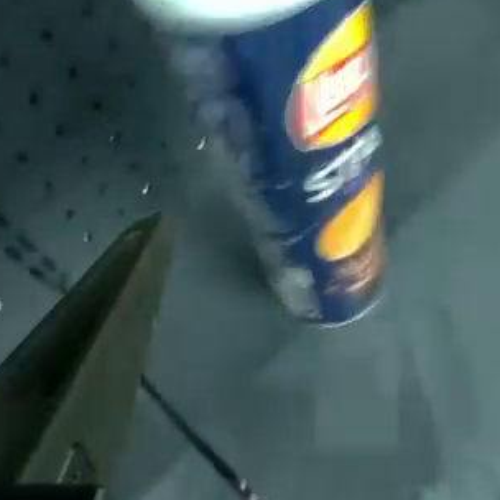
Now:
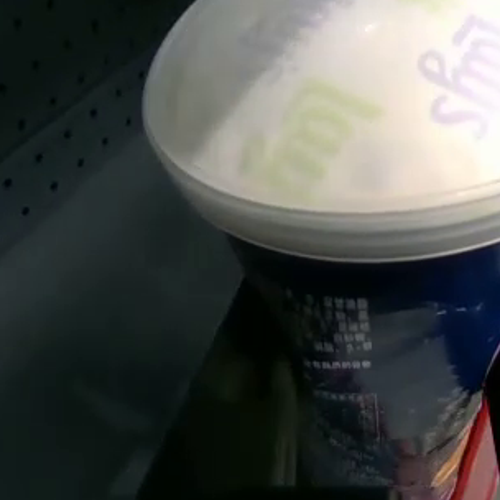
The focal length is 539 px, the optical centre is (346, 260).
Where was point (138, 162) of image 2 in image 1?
hidden
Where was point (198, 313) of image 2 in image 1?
hidden
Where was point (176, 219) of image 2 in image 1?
hidden
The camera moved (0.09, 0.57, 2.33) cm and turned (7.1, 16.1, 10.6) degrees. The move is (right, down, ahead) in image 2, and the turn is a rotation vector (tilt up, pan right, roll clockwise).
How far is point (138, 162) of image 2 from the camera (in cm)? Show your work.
Match in image 1: hidden, so can't triangulate
Estimated depth: about 39.3 cm
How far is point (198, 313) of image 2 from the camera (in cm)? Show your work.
Match in image 1: hidden, so can't triangulate
Estimated depth: about 30.9 cm
